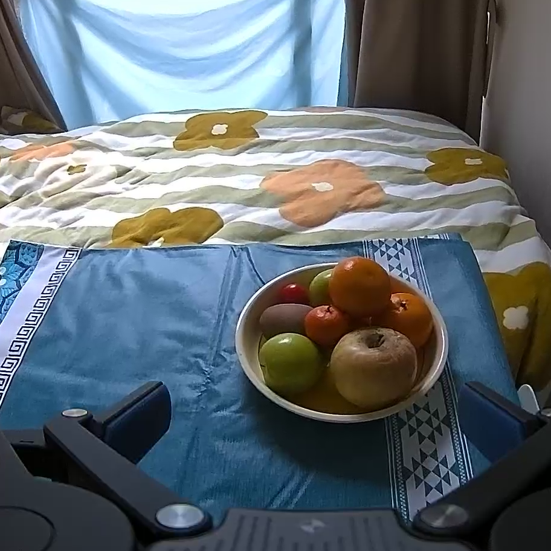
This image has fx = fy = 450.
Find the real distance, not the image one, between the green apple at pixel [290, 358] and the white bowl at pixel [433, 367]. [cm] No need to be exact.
13 centimetres

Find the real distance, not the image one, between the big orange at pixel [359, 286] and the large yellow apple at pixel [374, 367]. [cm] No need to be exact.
8 centimetres

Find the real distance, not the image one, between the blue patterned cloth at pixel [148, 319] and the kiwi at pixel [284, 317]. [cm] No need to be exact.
16 centimetres

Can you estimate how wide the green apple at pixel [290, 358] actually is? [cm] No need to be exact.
5 centimetres

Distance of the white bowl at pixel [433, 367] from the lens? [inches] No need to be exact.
15 inches

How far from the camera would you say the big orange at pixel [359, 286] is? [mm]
399 millimetres

